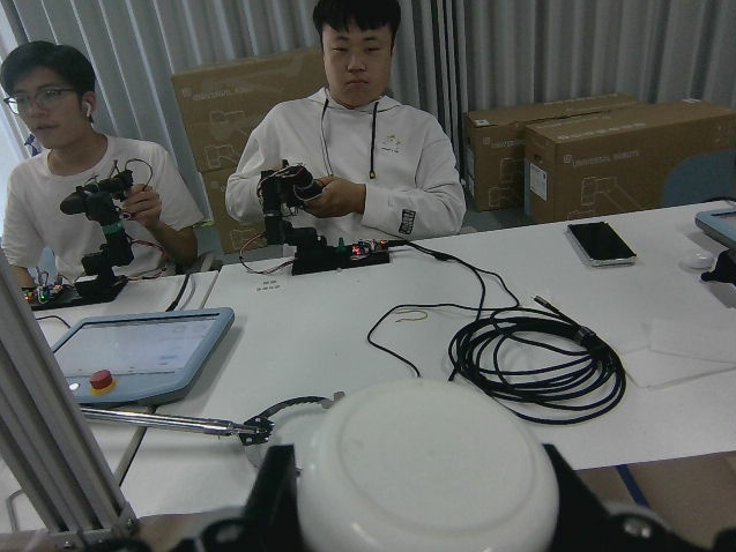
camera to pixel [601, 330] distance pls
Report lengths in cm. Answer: 78.1cm
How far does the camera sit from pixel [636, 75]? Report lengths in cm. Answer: 309.5cm
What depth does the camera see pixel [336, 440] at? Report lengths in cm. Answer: 12.8cm
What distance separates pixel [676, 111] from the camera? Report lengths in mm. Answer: 2595mm
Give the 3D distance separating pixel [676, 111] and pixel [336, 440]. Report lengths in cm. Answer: 301.0cm
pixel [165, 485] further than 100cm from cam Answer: No
